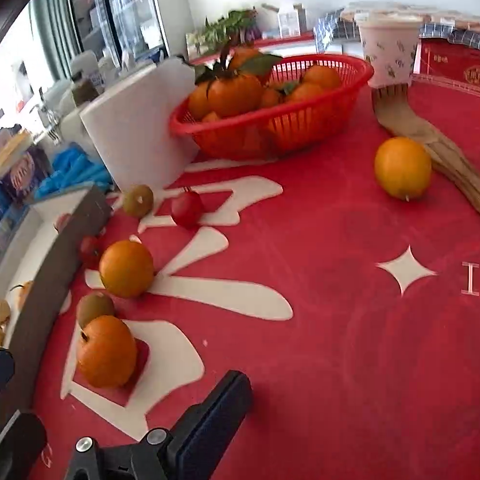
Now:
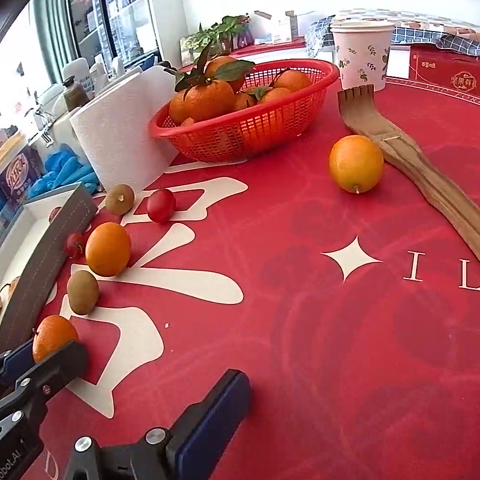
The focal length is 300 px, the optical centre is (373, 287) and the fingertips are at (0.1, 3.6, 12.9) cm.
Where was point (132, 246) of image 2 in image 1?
[155, 252]
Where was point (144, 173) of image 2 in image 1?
[164, 171]
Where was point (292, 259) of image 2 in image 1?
[342, 270]
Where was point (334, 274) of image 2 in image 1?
[391, 287]
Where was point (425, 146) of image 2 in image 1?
[465, 149]
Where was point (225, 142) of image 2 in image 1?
[253, 140]
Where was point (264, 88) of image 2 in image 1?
[293, 83]
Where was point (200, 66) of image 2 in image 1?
[223, 59]
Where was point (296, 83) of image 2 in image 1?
[326, 79]
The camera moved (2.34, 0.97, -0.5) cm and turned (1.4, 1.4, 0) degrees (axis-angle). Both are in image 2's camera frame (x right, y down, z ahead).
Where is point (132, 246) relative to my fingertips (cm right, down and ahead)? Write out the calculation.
Match in image 1: (155, 252)
Lens distortion: too large to triangulate
Depth by eye ≈ 15.9 cm
Right of the camera ≈ -17.0 cm
Down from the camera ≈ -2.9 cm
From the fingertips = (right, down, depth) - fingertips = (-17.0, -2.9, 15.9) - (0.1, 3.6, 12.9) = (-17.1, -6.5, 3.0) cm
Would closing now pinch that exact spot? no
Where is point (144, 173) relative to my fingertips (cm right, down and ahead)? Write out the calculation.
Match in image 1: (164, 171)
Lens distortion: too large to triangulate
Depth by eye ≈ 19.1 cm
Right of the camera ≈ -20.0 cm
Down from the camera ≈ -10.0 cm
From the fingertips = (right, down, depth) - fingertips = (-20.0, -10.0, 19.1) - (0.1, 3.6, 12.9) = (-20.1, -13.6, 6.2) cm
Would closing now pinch that exact spot? no
